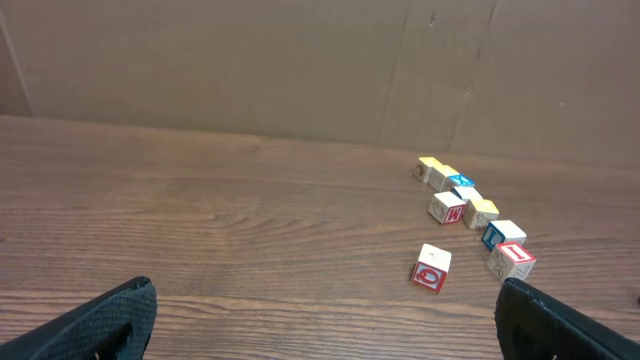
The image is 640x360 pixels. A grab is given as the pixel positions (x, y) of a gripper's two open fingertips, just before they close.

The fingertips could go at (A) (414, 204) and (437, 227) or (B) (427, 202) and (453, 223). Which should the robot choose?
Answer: B

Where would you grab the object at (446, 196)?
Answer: [[428, 201], [457, 224]]

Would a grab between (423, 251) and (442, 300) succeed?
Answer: Yes

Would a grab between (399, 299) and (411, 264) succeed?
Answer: No

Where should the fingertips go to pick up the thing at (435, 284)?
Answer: [[405, 263], [455, 283]]

